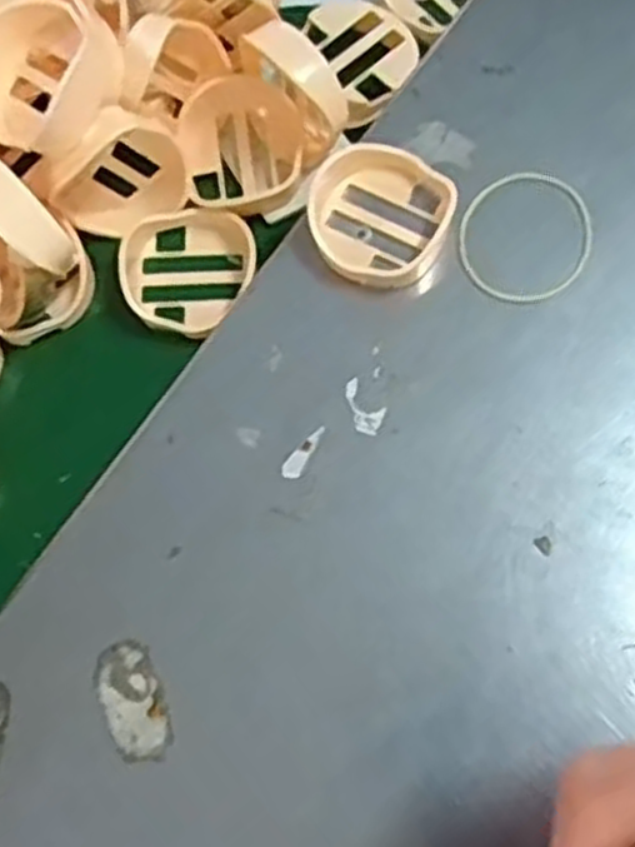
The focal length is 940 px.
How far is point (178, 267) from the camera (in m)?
0.39
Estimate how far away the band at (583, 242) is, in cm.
38.2
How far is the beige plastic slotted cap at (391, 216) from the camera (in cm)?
37.8
